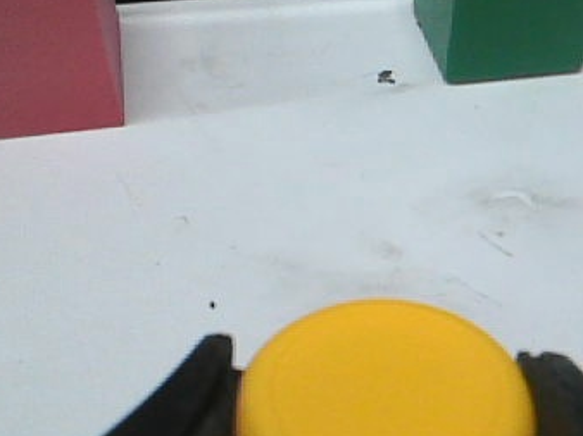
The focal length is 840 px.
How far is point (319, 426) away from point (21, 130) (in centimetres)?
19.0

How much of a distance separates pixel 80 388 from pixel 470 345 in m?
0.118

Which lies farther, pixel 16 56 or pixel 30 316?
pixel 16 56

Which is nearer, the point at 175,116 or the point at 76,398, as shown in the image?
the point at 76,398

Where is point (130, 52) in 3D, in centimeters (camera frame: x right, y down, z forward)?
(-5.3, -5.5, 29.1)

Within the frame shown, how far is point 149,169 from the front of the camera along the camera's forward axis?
0.824 ft

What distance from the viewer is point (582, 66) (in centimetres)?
27.9

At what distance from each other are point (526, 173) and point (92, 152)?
0.128 m

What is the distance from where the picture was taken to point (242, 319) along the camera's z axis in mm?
211

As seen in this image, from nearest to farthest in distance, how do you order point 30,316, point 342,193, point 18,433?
point 18,433 < point 30,316 < point 342,193

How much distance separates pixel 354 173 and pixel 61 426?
106mm

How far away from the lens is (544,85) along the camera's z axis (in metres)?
0.276

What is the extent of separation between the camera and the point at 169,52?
292 millimetres

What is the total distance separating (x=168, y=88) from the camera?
0.278m

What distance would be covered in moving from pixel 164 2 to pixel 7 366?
15.7cm

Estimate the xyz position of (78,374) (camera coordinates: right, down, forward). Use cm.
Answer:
(-4.8, 3.6, 20.1)

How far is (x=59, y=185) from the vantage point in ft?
0.812

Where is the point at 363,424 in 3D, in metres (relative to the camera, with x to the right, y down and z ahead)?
(0.008, 0.023, 0.096)

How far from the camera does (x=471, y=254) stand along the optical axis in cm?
22.4

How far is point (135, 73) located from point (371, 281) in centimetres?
11.6

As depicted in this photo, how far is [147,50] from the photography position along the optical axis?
0.958 ft

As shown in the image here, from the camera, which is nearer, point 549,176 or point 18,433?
point 18,433

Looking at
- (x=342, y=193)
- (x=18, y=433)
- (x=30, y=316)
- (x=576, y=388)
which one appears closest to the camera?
(x=576, y=388)
